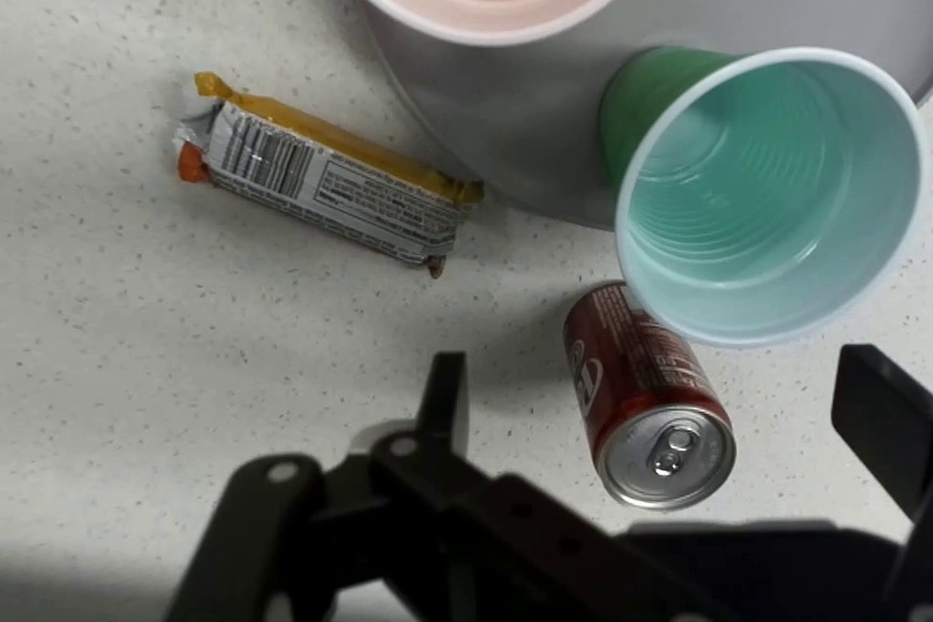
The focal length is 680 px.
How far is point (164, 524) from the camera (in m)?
0.40
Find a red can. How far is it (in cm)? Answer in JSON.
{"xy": [634, 371], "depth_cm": 27.4}
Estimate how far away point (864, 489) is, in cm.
42.8
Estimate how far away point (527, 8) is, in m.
0.18
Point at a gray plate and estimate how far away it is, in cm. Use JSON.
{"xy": [525, 128], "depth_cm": 29.9}
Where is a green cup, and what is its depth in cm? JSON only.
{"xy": [764, 202], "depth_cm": 26.2}
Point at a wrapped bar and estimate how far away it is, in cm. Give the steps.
Pixel: (329, 181)
Edge pixels: (182, 120), (456, 233)
Size in pixels = √((456 - 182)² + (233 - 120)²) = 296 px
Physical size ≈ 12.2 cm
Distance from the camera = focal length × physical size / size in pixels = 680 × 12.2 / 296 = 28.0 cm
